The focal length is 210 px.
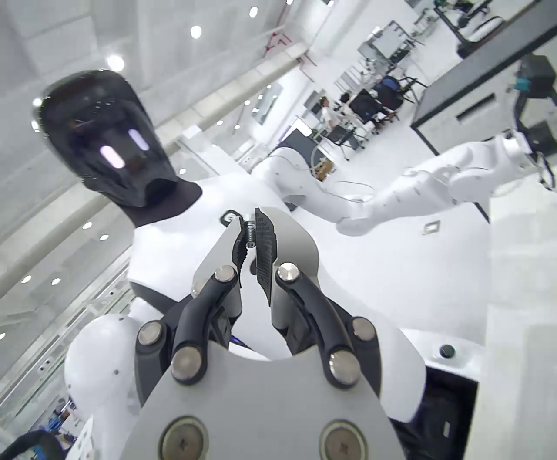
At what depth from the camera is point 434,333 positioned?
2.290ft

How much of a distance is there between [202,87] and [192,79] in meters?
0.46

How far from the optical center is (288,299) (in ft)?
0.28

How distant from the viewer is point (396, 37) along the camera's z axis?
433.0cm

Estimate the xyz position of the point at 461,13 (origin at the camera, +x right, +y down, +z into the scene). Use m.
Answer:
(2.309, -2.451, 2.084)

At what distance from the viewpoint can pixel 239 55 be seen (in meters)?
5.76

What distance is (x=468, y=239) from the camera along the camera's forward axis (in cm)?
114.1

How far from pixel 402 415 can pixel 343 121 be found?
4.08 meters

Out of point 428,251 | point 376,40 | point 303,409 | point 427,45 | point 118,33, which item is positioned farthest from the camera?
point 376,40

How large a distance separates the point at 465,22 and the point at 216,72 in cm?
531.8

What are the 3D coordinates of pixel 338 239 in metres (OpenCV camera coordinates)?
(0.897, 0.233, 2.658)

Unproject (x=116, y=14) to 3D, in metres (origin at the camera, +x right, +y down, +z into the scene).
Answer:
(-2.325, -3.207, 2.949)

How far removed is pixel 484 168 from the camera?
329mm

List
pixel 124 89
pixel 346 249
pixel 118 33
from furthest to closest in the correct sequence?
1. pixel 118 33
2. pixel 346 249
3. pixel 124 89

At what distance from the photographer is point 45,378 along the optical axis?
455.1 centimetres

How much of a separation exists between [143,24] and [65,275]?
235.85 inches

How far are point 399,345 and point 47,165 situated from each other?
17.909 ft

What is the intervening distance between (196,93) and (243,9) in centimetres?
227.4

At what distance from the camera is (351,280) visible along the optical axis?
1888 millimetres

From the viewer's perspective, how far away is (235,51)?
5.52 meters

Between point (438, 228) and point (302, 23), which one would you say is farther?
point (302, 23)

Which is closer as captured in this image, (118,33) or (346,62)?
(118,33)

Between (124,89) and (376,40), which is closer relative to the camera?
(124,89)
